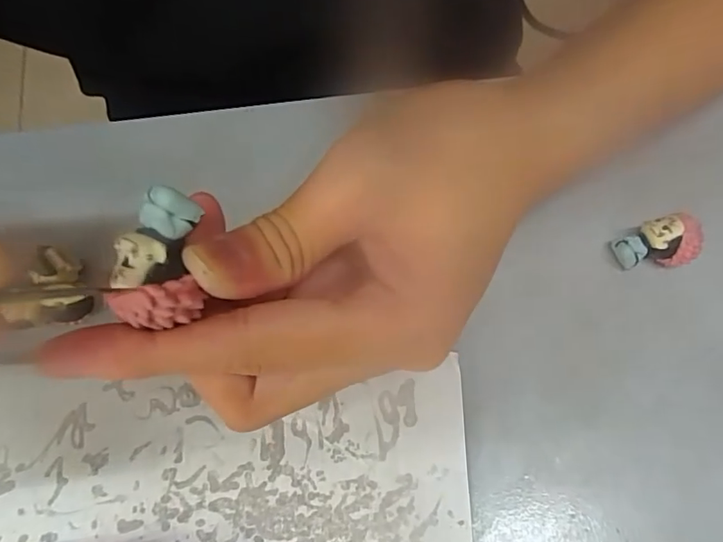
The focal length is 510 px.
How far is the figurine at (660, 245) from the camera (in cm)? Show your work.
Edge pixels: (610, 256), (702, 231)
True size ~ 3.7 cm
Apparent size = sqrt((702 - 610)**2 + (256 - 231)**2) = 95 px
Distance from the camera = focal length * true size / apparent size = 510 * 3.7 / 95 = 19.9 cm
